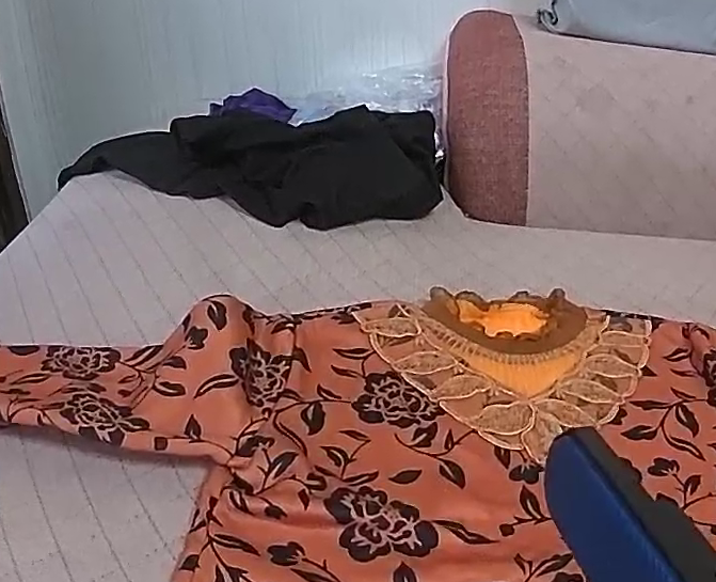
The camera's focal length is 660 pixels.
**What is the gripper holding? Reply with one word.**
Nothing

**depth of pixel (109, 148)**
0.936 m

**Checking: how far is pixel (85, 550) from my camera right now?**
0.409 m

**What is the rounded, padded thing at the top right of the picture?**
A sofa armrest or bolster

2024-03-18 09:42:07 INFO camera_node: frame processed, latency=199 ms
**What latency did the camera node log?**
The camera node logged a latency of 199 ms.

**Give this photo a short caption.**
Floral top laid out on a sofa

